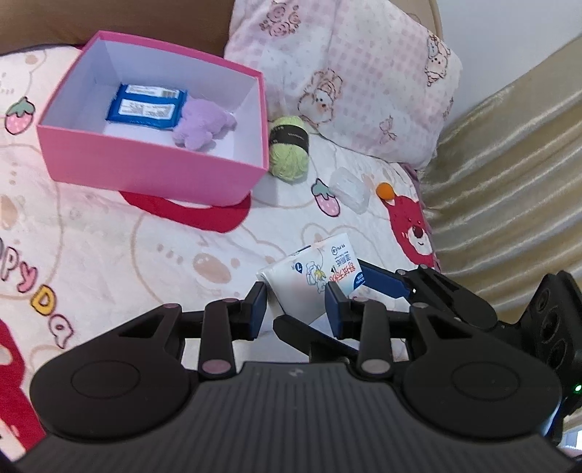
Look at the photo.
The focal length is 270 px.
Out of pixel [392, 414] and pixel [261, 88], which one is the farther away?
Pixel [261, 88]

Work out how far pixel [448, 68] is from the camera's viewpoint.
Approximately 52.1 cm

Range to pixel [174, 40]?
Approximately 39.7 cm

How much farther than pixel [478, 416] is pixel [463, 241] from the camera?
Approximately 84.7 cm

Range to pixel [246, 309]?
Approximately 10.8 cm

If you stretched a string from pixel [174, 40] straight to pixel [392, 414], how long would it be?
Approximately 58.0 cm

